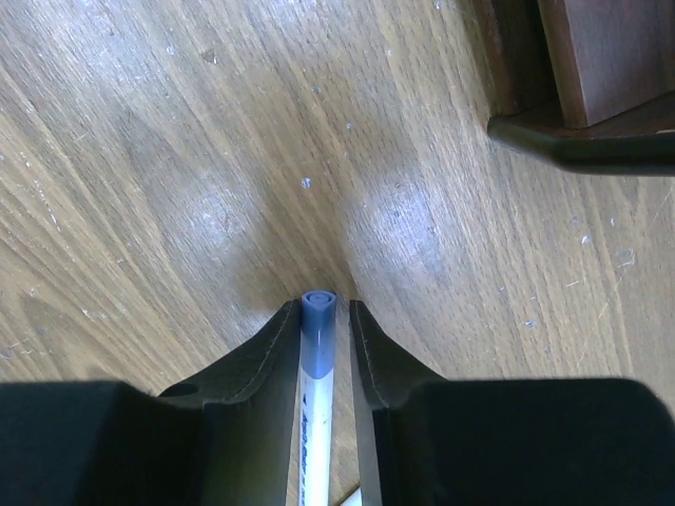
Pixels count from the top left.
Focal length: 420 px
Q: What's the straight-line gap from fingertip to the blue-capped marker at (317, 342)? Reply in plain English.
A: 0.013 m.
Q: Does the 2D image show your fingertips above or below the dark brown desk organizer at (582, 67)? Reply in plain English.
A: In the 2D image, the fingertips are below the dark brown desk organizer at (582, 67).
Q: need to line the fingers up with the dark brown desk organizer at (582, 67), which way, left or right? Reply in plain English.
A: Should be right.
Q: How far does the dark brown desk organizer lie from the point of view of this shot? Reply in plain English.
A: It's roughly 0.084 m from the lens.
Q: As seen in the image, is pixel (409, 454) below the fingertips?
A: Yes.
